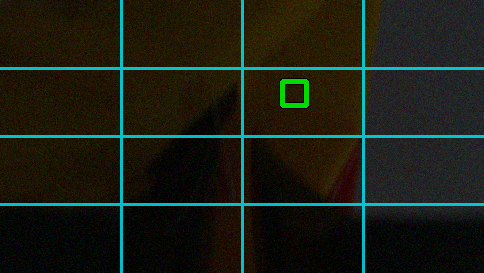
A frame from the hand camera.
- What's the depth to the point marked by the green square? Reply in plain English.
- 20.7cm.
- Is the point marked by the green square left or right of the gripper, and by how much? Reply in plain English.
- I'd say 3.4cm right.
